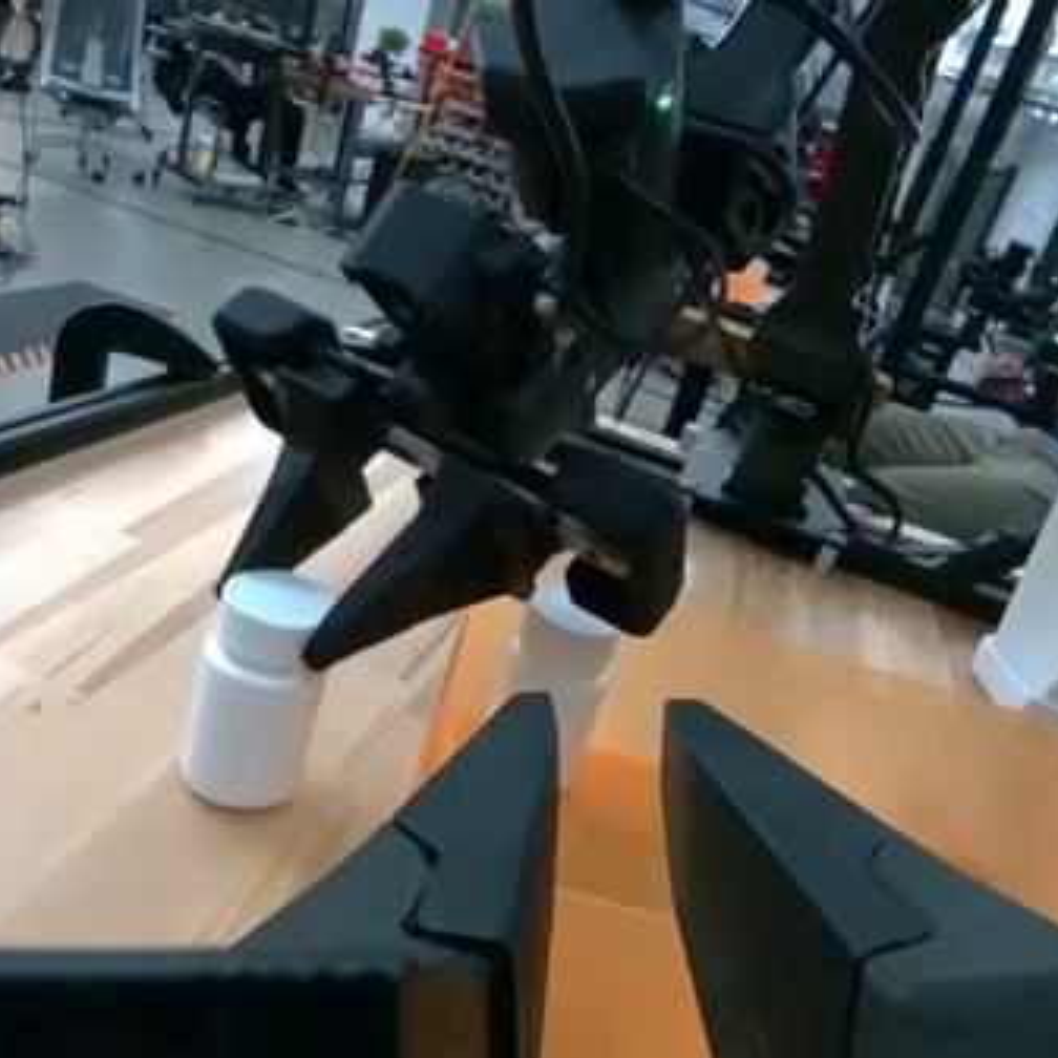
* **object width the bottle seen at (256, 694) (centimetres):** 3.8
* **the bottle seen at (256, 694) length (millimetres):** 80
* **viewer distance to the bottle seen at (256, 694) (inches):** 12.4
